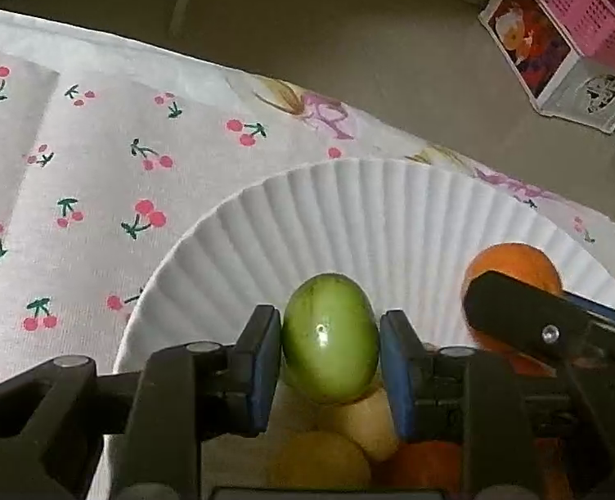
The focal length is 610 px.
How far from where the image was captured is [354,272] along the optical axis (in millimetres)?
204

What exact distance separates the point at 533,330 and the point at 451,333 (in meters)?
0.067

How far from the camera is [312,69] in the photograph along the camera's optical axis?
90.4 centimetres

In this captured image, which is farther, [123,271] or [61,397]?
[123,271]

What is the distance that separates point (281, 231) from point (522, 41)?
1120mm

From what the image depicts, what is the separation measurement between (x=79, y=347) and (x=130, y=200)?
0.199ft

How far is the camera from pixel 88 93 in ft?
0.760

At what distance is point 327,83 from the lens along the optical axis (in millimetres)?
898

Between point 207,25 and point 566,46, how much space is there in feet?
2.148

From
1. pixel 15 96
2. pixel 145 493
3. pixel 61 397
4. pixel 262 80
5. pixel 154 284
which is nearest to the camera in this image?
pixel 145 493

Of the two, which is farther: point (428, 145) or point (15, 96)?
point (428, 145)

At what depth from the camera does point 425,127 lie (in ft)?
3.053

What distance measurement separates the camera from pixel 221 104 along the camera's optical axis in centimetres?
25.9

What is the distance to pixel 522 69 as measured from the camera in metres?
1.133

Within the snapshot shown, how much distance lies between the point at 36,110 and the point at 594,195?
3.286 feet

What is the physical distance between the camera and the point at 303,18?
97.5 cm

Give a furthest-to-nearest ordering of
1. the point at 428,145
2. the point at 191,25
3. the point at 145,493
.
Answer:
1. the point at 191,25
2. the point at 428,145
3. the point at 145,493

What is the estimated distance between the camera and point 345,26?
1.009 metres

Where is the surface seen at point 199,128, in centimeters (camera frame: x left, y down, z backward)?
(4.5, -4.9, -24.5)

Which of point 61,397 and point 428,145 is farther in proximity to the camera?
point 428,145

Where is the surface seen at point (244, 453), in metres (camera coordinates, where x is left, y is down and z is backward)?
(0.017, 0.056, -0.159)

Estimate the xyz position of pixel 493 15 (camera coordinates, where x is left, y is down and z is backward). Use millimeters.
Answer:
(-406, -504, -1215)

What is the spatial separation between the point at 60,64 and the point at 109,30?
1.935 ft
